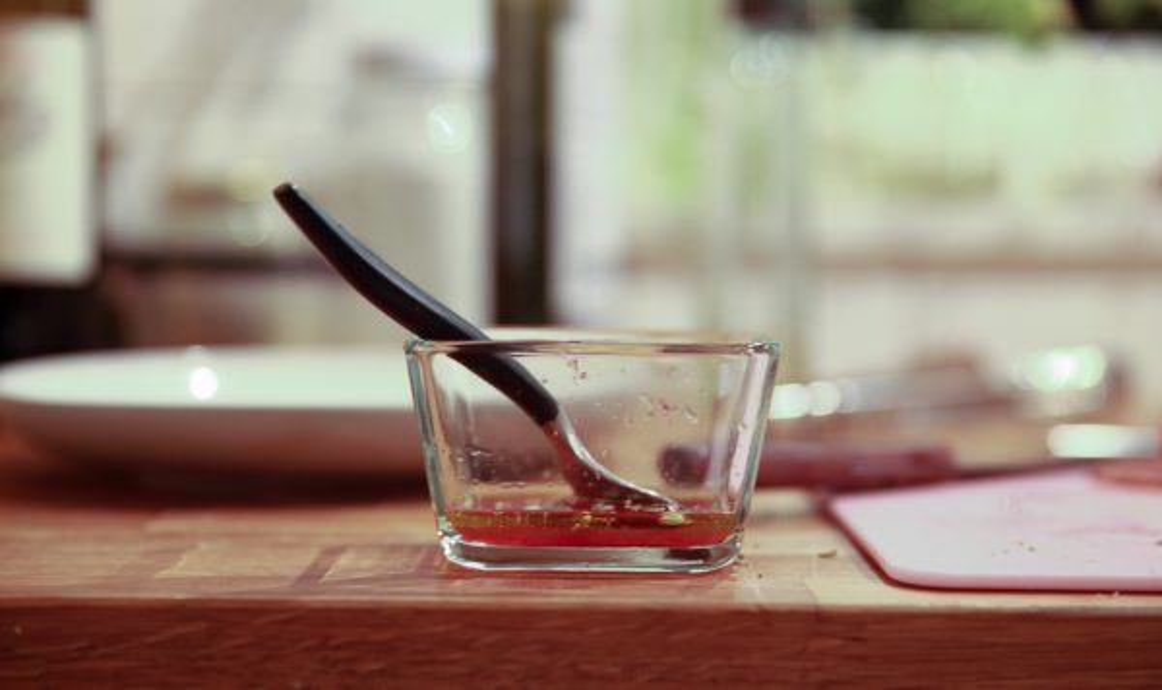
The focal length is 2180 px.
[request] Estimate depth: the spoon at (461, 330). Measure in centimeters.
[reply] 57.6 cm
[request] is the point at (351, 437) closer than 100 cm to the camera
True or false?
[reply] true
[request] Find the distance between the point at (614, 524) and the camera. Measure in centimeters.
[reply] 56.3 cm
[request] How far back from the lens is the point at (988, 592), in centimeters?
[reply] 54.0 cm
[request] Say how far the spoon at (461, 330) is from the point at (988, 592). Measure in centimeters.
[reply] 15.2 cm
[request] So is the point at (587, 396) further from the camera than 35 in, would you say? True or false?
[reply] false
